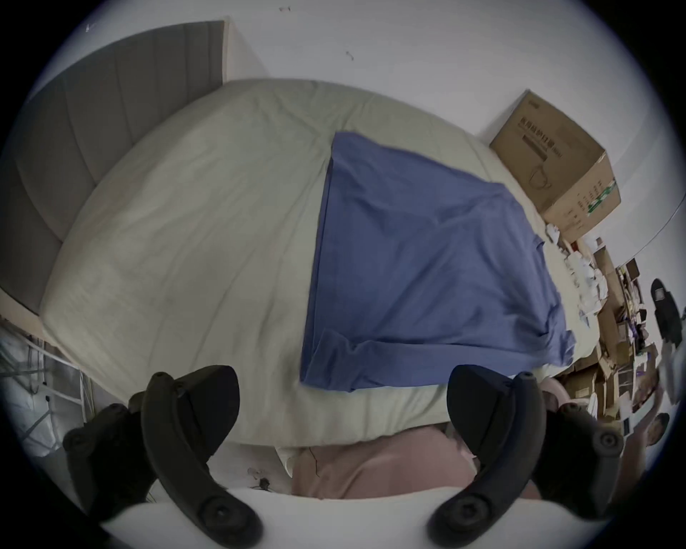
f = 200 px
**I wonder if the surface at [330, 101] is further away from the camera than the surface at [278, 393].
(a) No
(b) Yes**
(b)

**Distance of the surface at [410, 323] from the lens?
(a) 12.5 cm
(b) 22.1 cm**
(b)

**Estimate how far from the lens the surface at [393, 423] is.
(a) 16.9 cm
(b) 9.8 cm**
(a)

